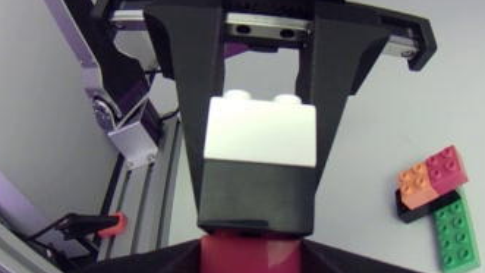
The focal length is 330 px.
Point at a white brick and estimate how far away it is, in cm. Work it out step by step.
Location: (264, 132)
Edges: (207, 123), (315, 132)
Size in pixels = sqrt((315 - 207)**2 + (132 - 123)**2) = 108 px
Physical size ~ 3.1 cm
Depth = focal length * physical size / size in pixels = 330 * 3.1 / 108 = 9.5 cm
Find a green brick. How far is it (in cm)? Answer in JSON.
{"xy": [454, 235], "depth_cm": 25.2}
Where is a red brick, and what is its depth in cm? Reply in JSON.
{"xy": [249, 266], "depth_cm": 10.0}
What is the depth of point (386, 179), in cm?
35.1
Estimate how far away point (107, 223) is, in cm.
37.5
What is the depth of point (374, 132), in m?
0.406
